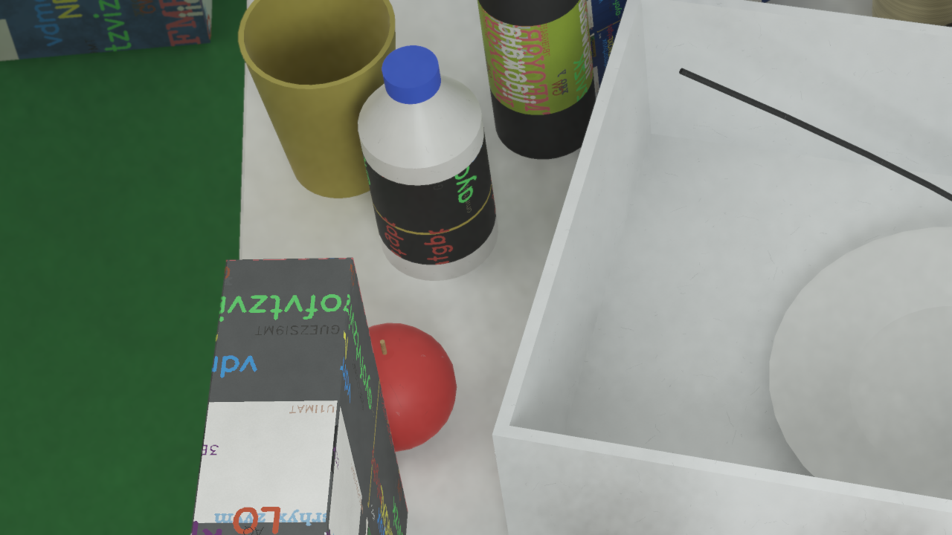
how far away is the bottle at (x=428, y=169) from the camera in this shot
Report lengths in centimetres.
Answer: 152 cm
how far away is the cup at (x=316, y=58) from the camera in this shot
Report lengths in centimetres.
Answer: 163 cm
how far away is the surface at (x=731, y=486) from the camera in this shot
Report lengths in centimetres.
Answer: 136 cm
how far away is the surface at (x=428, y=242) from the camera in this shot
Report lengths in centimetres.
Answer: 157 cm
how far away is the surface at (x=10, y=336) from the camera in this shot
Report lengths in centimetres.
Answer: 269 cm
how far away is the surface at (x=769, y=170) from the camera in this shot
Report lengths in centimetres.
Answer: 162 cm
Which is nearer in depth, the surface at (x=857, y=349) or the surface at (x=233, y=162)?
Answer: The surface at (x=857, y=349)
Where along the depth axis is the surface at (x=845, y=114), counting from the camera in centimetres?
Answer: 158 cm
